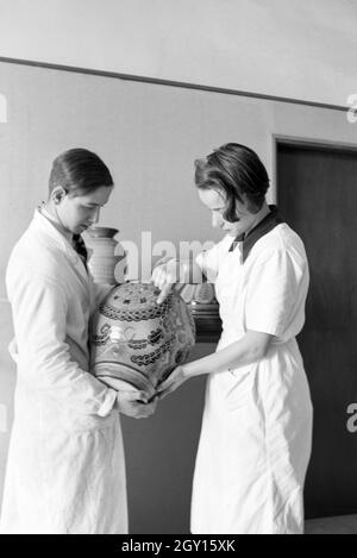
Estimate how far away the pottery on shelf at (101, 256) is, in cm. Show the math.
Edge pixels: (101, 226), (110, 285)
Physical span ≈ 21.4 cm
Span in the image = √((110 − 101)² + (285 − 226)²) = 60 px
Focal length ≈ 550 px
Depth = focal length × physical span / span in the image = 550 × 21.4 / 60 = 196.2 cm
